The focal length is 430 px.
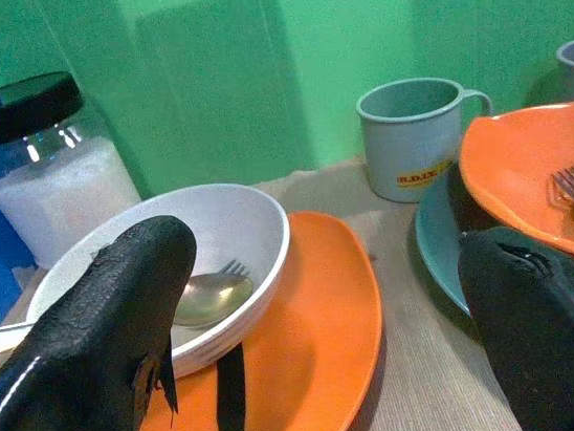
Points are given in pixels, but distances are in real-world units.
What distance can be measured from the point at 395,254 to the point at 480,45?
228 mm

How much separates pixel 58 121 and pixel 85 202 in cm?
7.0

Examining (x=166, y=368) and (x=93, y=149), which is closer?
(x=166, y=368)

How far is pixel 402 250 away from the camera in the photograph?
31.2 cm

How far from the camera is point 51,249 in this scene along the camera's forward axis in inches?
14.57

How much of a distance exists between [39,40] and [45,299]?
0.243 m

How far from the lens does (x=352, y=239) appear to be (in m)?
0.312

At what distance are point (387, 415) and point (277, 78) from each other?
30.2 centimetres

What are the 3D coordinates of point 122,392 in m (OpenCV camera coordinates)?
(-0.026, 0.028, 0.069)

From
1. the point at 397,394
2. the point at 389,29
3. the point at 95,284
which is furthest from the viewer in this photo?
the point at 389,29

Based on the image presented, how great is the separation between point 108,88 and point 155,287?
0.377 metres

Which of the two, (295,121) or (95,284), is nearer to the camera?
(95,284)

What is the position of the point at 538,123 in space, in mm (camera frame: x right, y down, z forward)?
(183, -67, 309)

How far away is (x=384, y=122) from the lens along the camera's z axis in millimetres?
323

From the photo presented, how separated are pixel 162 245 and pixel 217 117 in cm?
35.8

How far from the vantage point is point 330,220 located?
338 mm

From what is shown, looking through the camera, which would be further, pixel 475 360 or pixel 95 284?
pixel 475 360

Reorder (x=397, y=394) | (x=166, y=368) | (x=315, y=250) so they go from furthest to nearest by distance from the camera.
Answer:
1. (x=315, y=250)
2. (x=397, y=394)
3. (x=166, y=368)

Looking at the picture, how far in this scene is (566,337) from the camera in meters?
0.066

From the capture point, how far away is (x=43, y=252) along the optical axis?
373 mm

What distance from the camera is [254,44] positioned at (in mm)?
387

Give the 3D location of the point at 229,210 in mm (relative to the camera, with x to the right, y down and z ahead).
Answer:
(-42, -3, 312)

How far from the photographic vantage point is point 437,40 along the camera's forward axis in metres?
0.391
